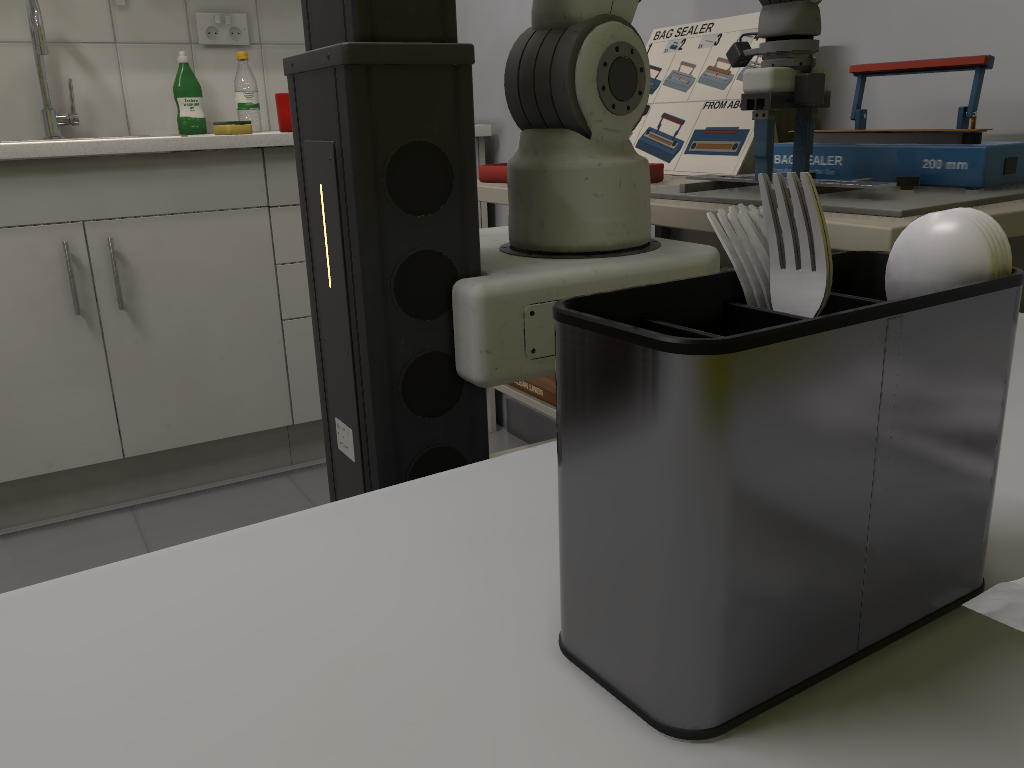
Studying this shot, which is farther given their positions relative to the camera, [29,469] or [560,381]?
[29,469]

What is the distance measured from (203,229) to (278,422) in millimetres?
540

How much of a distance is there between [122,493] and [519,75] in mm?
1845

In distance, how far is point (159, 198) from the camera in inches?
82.47

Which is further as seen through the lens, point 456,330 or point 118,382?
point 118,382

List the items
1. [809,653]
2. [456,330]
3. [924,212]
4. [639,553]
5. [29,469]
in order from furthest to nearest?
[29,469] > [924,212] > [456,330] > [809,653] > [639,553]

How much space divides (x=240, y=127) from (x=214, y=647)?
80.84 inches

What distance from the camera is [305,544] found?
16.70 inches

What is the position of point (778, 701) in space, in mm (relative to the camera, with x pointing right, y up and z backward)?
(89, -106, -297)

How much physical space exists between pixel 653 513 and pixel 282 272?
2137 mm

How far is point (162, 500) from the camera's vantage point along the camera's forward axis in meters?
2.32

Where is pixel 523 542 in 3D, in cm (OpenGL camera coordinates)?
(0.5, -7.5, -41.9)

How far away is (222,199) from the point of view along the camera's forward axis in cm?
216.7

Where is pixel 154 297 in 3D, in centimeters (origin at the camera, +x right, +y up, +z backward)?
(-86.4, 20.9, -214.1)

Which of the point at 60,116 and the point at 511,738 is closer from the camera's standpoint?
the point at 511,738

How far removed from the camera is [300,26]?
271.3cm

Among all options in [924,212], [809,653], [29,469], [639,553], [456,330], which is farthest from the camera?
[29,469]

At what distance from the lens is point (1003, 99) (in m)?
1.25

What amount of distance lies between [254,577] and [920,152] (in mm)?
1017

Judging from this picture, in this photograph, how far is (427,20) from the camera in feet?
2.32

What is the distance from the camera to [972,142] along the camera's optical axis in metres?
1.08

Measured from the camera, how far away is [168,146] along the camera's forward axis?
2.04 metres

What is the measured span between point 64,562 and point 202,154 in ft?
3.27
